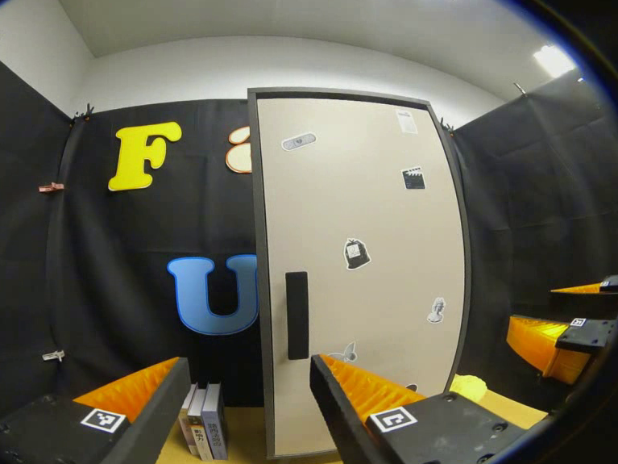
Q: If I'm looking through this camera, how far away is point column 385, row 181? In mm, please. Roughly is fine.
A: 421
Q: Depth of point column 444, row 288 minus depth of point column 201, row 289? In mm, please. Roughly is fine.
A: -345
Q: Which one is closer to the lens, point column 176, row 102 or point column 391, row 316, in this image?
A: point column 391, row 316
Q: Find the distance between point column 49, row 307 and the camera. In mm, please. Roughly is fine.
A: 514
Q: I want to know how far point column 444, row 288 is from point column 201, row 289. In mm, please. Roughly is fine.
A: 693
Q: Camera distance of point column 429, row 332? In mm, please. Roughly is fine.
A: 399
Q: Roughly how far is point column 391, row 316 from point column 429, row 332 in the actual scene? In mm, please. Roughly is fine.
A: 96
